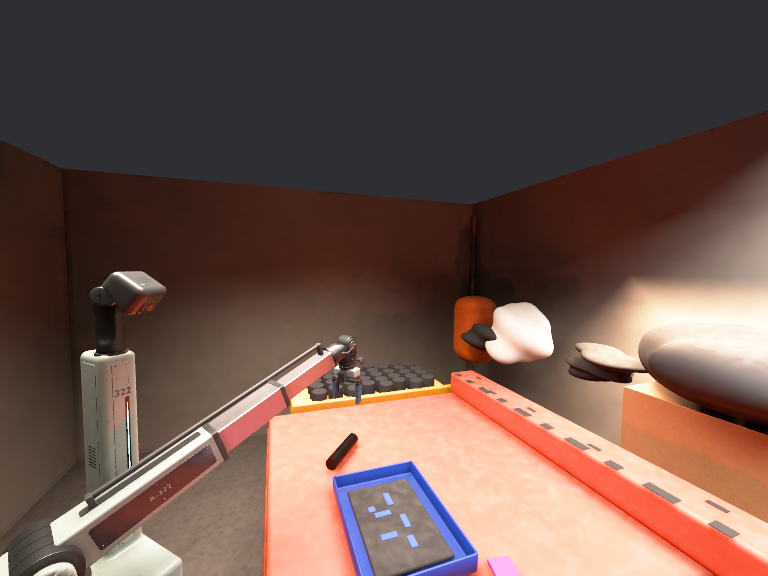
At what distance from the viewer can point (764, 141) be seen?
4.886 ft

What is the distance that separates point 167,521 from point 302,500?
60.43 inches

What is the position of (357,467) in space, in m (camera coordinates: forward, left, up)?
(1.356, 0.112, -0.762)

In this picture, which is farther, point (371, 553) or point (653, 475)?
point (653, 475)

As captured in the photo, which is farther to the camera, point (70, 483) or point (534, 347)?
point (70, 483)

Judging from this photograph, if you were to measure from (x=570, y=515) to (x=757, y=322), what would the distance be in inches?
53.31

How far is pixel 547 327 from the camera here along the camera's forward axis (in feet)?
6.916

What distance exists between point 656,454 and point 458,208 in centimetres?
279.9

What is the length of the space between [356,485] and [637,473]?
100.3cm

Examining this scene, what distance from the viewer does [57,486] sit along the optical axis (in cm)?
232.2

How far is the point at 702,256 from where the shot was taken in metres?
1.709

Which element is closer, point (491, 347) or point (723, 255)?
point (723, 255)

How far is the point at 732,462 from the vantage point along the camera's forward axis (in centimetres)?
110.9

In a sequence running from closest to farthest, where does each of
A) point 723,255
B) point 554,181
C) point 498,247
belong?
1. point 723,255
2. point 554,181
3. point 498,247

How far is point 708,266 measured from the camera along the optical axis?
168.5cm

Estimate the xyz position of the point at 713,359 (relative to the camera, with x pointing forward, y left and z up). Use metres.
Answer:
(1.076, -1.109, -0.241)

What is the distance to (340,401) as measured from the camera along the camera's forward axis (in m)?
1.953

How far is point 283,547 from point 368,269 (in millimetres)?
2545

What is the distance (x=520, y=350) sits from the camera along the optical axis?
2.190 metres

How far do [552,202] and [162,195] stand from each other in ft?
10.642

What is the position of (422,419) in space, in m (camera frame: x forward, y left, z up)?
(1.794, -0.216, -0.738)

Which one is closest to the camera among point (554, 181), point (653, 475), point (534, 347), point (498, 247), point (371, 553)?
point (371, 553)

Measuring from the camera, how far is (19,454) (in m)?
2.024
